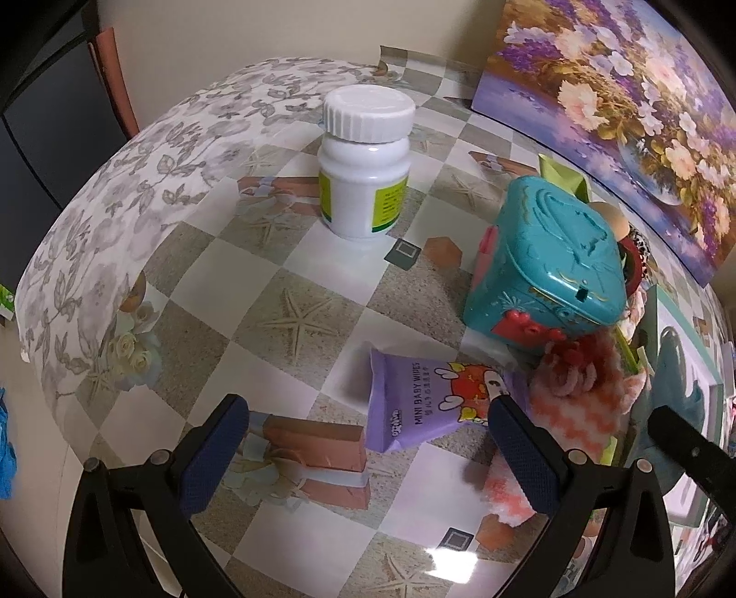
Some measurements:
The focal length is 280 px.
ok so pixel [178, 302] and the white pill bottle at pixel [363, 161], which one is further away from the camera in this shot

It would be pixel [178, 302].

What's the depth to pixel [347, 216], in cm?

17.6 centimeters, roughly.

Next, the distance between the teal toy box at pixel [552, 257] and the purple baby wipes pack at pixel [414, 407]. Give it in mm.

The distance is about 95 millimeters.

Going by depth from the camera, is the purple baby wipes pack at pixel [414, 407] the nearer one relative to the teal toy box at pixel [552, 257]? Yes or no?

no

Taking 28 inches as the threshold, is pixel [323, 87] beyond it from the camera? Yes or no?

no

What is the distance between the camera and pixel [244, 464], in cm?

The depth is 13.9 centimeters.

